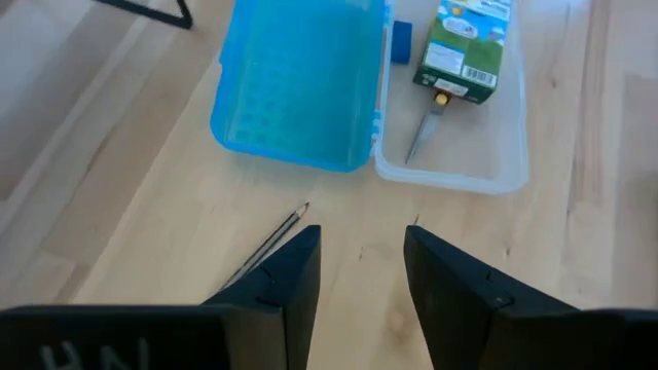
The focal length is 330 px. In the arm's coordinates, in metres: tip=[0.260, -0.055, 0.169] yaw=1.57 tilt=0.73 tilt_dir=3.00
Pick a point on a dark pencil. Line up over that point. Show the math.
Dark pencil: at (291, 219)
Going straight down, the gripper lands at: (319, 290)
Offset right in the image: about -0.025 m
Offset up in the image: about 0.058 m
Image right, in the arm's axes = (cos(yaw), sin(yaw)) = (cos(1.57), sin(1.57)) = (0.001, 1.000)
Image up, in the arm's axes = (-sin(yaw), cos(yaw)) = (-1.000, 0.001)
Move = offset right * image right + offset up * image up = -0.025 * (0.001, 1.000) + 0.058 * (-1.000, 0.001) = (-0.058, -0.025) m
Goal = tip + move = (0.260, -0.055) + (-0.058, -0.025) = (0.202, -0.080) m
Distance to move = sqrt((-0.058)^2 + (-0.025)^2) = 0.063 m
Lined up before moving (within 0.02 m)? 0.063 >= 0.02, so no
